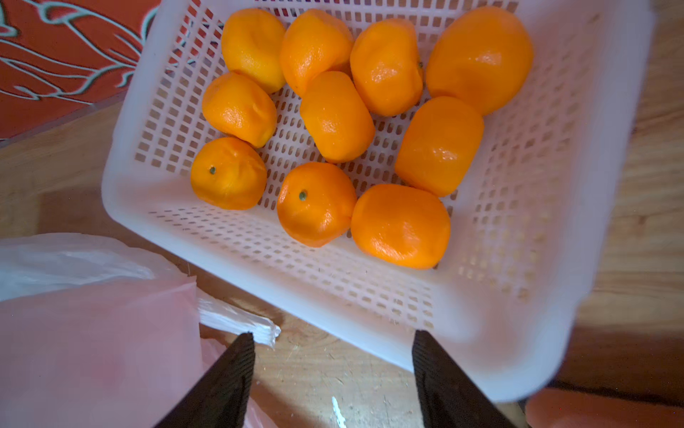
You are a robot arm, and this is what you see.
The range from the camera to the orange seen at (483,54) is 171 mm.
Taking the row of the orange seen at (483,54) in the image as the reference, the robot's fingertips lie below it.
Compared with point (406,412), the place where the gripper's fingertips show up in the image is higher.
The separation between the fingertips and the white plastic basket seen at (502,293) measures 111 mm.
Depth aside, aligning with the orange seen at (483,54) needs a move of 104 mm right and 104 mm up.
